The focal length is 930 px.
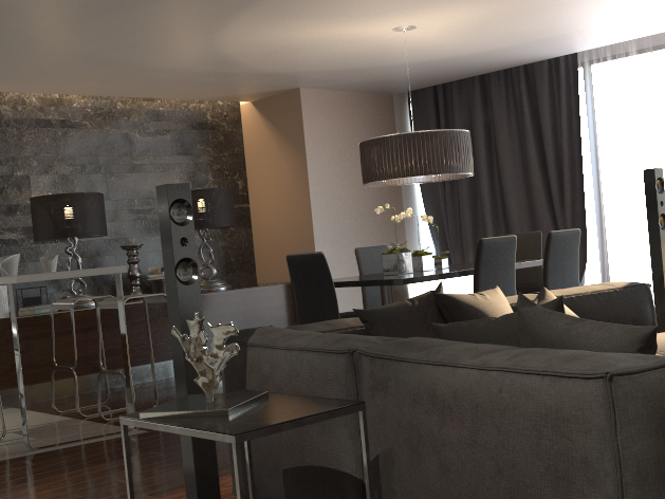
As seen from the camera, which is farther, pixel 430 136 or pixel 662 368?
pixel 430 136

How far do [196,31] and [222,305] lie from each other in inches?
114

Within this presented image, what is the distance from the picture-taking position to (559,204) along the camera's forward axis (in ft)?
28.6

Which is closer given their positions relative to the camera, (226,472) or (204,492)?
(204,492)

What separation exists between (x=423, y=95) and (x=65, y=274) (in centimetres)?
537

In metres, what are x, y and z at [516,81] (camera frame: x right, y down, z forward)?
(1.78, -1.61, 8.94)

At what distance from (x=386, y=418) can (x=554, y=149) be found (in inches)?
254

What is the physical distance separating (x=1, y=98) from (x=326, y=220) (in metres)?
3.05

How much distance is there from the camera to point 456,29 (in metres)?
6.82

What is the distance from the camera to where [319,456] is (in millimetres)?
3078

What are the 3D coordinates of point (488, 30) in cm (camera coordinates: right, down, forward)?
(117, -164, 695)

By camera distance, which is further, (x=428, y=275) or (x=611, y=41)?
(x=611, y=41)

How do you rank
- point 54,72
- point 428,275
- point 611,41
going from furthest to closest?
point 611,41 > point 54,72 > point 428,275

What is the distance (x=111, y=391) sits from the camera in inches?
295

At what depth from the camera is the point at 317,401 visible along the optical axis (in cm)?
270

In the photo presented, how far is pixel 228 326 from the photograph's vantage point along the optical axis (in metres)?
2.75

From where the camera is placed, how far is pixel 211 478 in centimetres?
322

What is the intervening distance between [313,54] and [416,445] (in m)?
5.15

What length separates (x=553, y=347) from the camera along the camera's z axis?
2569 mm

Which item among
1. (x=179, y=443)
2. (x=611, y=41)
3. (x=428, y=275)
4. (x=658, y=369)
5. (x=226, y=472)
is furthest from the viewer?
(x=611, y=41)

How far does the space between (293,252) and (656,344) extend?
6.71 metres

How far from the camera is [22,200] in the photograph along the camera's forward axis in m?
7.95

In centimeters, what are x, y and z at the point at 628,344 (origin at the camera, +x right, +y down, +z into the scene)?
(77, 25, 240)
